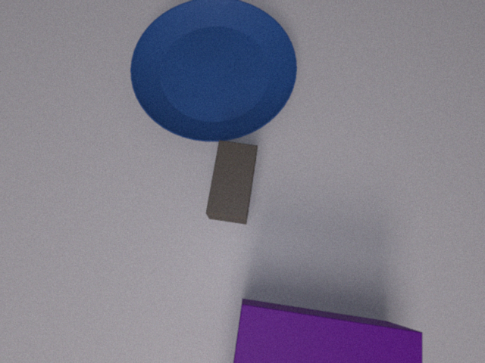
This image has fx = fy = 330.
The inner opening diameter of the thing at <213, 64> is 14.9 cm.
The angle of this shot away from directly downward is 16 degrees.
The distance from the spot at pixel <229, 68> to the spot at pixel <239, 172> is 11.4 cm.
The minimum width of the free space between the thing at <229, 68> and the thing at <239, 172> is 0.4 cm.
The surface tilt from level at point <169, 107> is 21 degrees.
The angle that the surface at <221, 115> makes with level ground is 0 degrees.
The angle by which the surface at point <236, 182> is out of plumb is 90 degrees.
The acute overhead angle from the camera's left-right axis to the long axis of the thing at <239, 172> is 81 degrees.
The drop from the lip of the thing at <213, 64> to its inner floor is 1.1 cm.
